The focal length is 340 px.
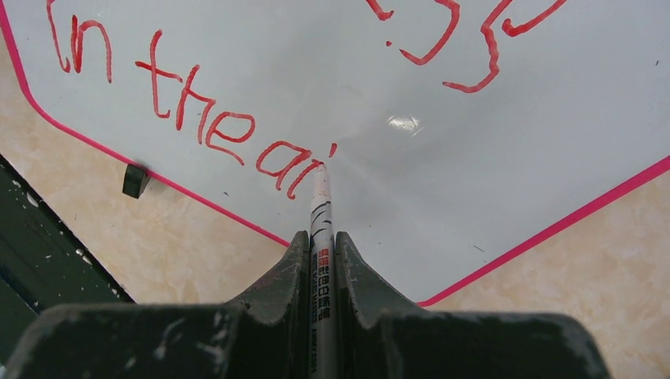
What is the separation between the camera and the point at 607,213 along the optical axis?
13.27 inches

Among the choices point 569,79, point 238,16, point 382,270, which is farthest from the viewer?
point 382,270

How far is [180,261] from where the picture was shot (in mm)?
308

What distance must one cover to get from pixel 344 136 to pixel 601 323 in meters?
0.352

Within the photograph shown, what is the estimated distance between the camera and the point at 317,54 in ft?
0.533

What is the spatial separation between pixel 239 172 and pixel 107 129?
0.105 meters

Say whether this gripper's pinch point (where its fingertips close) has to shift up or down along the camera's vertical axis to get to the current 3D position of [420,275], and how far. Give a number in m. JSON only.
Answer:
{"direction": "down", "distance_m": 0.044}

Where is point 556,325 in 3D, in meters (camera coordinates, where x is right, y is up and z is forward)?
(0.022, -0.013, 0.034)

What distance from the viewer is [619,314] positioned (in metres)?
0.348

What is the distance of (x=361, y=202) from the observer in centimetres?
22.6

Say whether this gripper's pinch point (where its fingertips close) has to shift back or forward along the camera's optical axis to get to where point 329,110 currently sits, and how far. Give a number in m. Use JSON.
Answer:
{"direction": "forward", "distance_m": 0.034}

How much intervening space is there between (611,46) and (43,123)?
38.7 cm

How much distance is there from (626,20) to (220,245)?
30.2 cm

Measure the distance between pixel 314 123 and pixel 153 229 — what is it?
20.0cm

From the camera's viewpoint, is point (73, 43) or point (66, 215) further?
point (66, 215)

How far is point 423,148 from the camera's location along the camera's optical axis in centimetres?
18.2

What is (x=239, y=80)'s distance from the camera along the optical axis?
18.7 cm

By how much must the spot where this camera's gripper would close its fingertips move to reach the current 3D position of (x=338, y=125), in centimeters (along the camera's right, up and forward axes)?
(0.6, 5.7, 3.9)

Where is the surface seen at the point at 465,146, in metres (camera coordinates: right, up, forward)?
(0.066, 0.023, 0.173)

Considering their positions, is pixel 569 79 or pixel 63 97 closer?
pixel 569 79

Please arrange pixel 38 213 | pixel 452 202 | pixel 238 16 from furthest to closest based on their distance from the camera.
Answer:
pixel 38 213
pixel 452 202
pixel 238 16

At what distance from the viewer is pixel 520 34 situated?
0.131m

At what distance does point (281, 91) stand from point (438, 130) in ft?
0.280

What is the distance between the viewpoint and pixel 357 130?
187 millimetres

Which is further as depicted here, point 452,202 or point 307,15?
point 452,202

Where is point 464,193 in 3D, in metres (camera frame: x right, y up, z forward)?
(0.074, -0.001, 0.195)

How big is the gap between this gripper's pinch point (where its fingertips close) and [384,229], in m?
0.096
